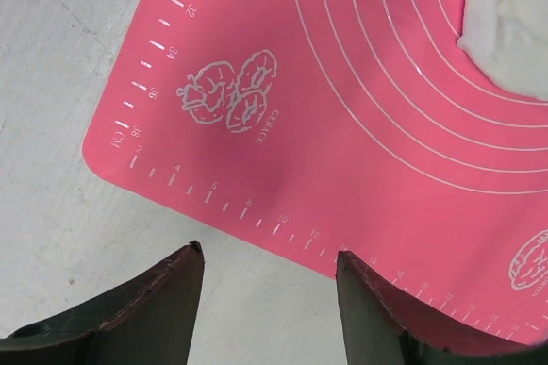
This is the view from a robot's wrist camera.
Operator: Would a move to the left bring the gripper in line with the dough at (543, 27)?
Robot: No
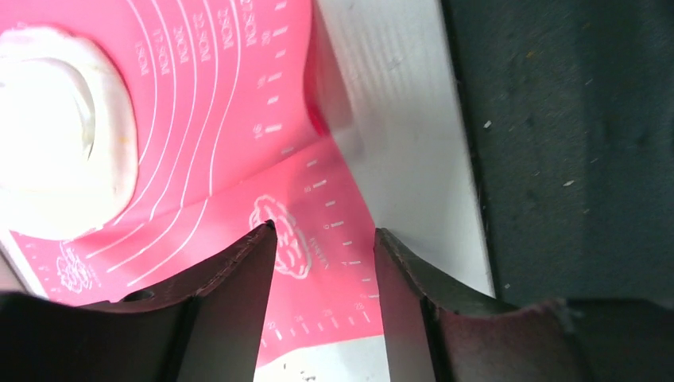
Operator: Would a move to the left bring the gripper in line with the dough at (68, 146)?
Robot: Yes
